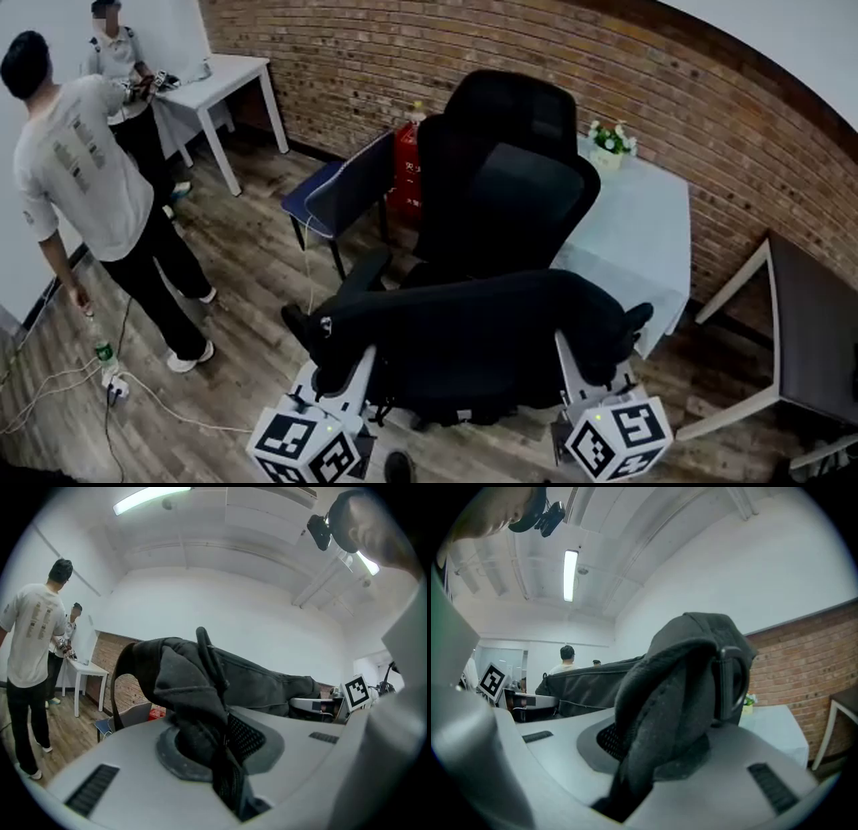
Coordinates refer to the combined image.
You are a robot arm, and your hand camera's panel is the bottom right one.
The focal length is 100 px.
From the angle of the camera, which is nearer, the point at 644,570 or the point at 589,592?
the point at 644,570

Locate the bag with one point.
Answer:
(685,681)

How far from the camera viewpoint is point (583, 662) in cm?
237.2

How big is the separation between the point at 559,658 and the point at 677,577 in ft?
9.714

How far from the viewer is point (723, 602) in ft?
2.457

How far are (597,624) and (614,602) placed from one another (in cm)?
85.3

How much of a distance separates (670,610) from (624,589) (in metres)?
1.337

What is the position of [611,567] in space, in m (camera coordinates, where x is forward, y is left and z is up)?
(1.479, 0.644, 1.695)

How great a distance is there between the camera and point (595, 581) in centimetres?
170.1

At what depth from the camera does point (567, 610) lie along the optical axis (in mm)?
2278

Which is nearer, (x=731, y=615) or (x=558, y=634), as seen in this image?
(x=731, y=615)

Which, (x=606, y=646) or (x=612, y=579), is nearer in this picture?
(x=612, y=579)

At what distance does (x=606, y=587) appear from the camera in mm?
1912

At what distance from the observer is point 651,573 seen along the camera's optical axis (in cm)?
159.9

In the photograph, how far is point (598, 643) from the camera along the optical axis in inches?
105.60

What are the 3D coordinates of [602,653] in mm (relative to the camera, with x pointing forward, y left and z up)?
(2699, 1240, 122)

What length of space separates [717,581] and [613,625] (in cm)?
287.9
